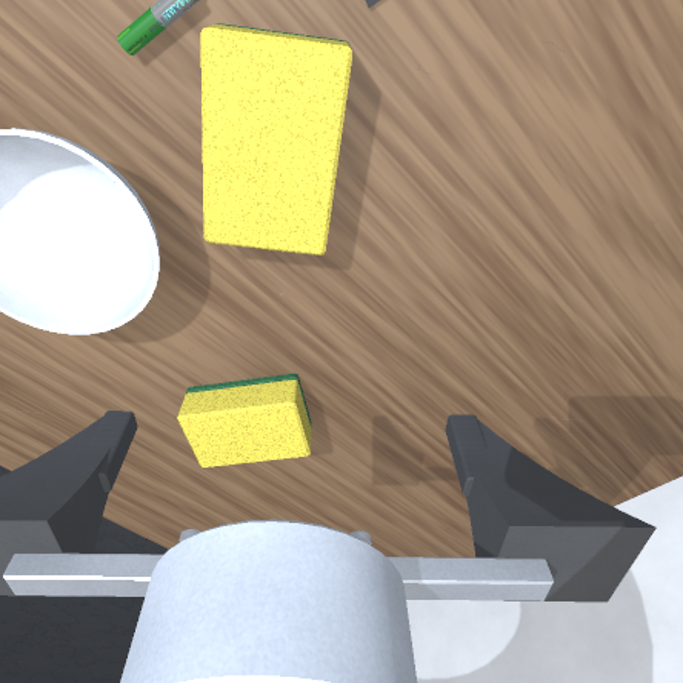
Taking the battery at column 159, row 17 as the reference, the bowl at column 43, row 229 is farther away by 7 centimeters.
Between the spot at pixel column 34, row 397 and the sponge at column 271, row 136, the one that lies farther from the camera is the spot at pixel column 34, row 397.
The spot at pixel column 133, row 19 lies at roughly 23 centimeters from the camera.
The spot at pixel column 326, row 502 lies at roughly 46 centimeters from the camera.
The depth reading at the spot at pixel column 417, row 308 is 33 centimeters.
